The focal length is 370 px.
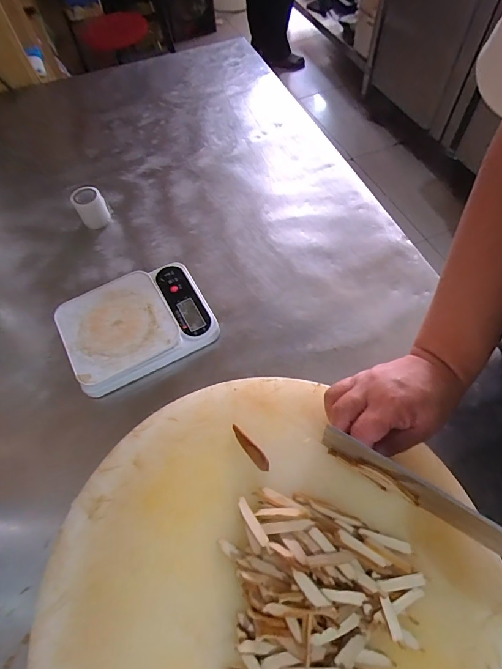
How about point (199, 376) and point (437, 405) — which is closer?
point (437, 405)

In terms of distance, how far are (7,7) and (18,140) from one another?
670 mm

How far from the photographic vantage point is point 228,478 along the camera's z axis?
1.221ft

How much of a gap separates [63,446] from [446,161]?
1.893 m

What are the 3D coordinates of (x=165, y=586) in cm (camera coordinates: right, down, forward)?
(-7.7, 22.6, 33.0)

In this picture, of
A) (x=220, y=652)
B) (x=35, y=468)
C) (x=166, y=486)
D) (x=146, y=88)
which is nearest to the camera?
(x=220, y=652)

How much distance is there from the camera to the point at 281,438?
388 mm

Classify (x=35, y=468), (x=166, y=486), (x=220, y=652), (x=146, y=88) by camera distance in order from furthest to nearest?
1. (x=146, y=88)
2. (x=35, y=468)
3. (x=166, y=486)
4. (x=220, y=652)

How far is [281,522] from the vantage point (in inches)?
12.90

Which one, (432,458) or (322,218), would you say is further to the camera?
(322,218)

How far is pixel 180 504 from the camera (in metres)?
0.364

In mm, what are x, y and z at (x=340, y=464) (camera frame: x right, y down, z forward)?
(90, 132, 374)

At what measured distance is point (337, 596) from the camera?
29.4cm

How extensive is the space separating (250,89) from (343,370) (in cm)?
72.2

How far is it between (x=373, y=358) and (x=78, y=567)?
0.399m

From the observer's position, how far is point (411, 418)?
333mm

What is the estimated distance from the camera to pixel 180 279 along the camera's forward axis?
54.5 cm

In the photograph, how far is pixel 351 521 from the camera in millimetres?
342

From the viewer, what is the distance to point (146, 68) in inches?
35.76

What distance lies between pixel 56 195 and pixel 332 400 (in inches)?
24.40

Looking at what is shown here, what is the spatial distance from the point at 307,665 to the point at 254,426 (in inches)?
7.66

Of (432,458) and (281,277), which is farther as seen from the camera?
(281,277)

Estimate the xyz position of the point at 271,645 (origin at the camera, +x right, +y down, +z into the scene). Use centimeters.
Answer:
(1.6, 24.6, 29.2)
